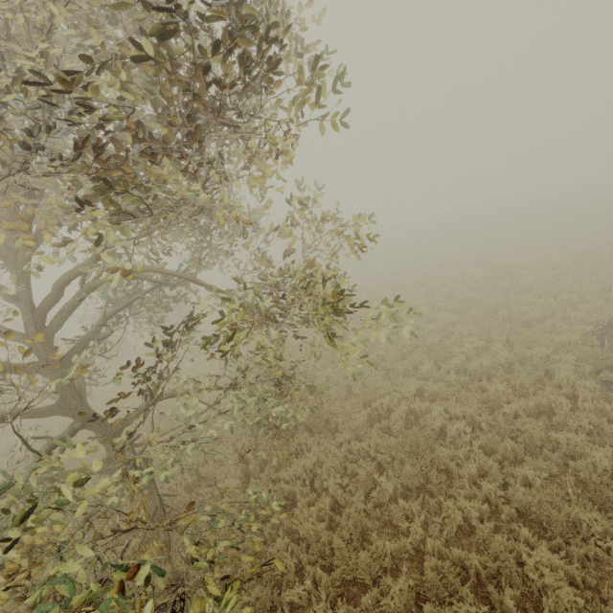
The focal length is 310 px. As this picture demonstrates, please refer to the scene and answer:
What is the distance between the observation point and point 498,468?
639cm

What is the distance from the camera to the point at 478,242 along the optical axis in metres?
22.1

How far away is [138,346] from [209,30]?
21.9m

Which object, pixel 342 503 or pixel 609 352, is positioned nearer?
pixel 342 503

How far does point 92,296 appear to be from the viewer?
9.52 metres

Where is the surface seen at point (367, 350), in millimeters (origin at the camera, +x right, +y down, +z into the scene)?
(2431, 1742, 12250)

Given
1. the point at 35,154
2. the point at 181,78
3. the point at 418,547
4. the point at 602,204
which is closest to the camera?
the point at 181,78

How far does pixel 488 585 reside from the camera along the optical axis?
4645 mm

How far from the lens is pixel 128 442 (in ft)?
19.3

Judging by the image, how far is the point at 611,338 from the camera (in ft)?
30.7

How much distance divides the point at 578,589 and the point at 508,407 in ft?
11.5

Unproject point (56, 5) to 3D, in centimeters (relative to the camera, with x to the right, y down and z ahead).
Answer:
(-199, -241, 245)

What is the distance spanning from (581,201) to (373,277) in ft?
71.1

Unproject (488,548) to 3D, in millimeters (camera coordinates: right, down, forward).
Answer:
(3058, 4053, 5137)

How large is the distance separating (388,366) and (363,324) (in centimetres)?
629

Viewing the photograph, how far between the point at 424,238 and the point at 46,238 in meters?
30.4

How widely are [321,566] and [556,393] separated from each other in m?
6.57

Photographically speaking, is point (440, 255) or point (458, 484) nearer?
point (458, 484)

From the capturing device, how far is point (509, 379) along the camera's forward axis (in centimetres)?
858

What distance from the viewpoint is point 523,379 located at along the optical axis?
797cm

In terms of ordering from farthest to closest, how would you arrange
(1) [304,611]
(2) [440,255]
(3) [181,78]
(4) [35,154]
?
(2) [440,255], (1) [304,611], (4) [35,154], (3) [181,78]

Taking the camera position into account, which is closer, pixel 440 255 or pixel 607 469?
pixel 607 469
